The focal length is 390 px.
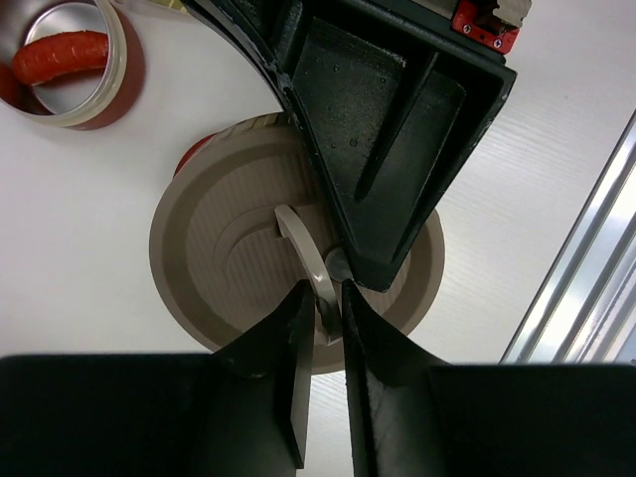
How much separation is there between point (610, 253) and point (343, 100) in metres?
0.349

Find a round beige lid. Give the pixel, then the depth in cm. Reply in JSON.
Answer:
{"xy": [215, 248], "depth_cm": 14.5}

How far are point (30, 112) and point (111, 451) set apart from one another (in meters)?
0.379

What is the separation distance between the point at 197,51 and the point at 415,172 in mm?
296

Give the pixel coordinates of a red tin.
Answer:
[190,153]

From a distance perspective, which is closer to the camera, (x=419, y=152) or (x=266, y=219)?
(x=419, y=152)

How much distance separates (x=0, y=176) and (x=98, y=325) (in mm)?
166

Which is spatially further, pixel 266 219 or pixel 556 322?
pixel 556 322

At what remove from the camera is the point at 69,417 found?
1.22 inches

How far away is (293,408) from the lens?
78 millimetres

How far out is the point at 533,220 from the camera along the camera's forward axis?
0.345m

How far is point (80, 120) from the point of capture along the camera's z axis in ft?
1.008

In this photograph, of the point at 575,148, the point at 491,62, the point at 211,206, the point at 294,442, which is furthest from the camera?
the point at 575,148

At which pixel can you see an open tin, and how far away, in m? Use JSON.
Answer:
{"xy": [121, 61], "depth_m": 0.303}

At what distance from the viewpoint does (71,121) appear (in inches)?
12.02

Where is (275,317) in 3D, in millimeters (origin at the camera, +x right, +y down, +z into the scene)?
(-13, 21, 104)

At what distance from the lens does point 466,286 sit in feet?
1.164

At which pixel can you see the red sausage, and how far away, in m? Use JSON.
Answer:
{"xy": [60, 56], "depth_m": 0.312}

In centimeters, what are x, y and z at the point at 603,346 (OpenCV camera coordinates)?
(25.9, 9.9, 35.5)

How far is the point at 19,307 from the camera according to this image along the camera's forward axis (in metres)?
0.374

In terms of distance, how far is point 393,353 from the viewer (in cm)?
7.9
